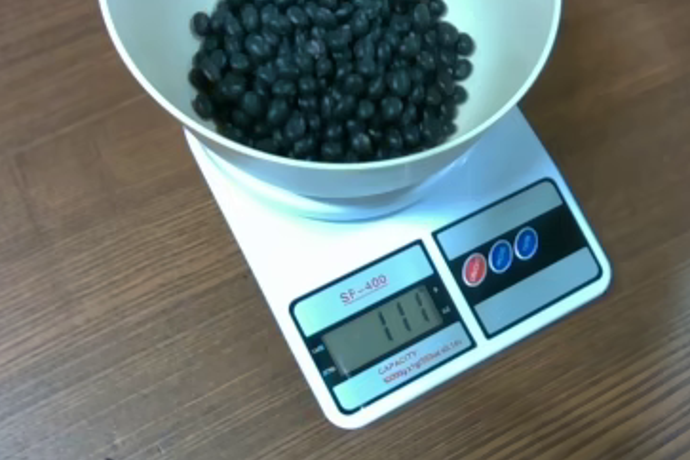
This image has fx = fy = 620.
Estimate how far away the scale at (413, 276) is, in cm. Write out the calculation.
True size ≈ 15.1 cm
Edge pixels: (260, 287), (542, 146)
Size in the image = √((542 - 260)² + (287 - 146)²) = 315 px
Distance from the camera = focal length · true size / size in the image = 620 · 15.1 / 315 = 29.7 cm
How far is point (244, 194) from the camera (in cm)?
27.8
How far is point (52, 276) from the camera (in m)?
0.28
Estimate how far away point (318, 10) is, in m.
0.27
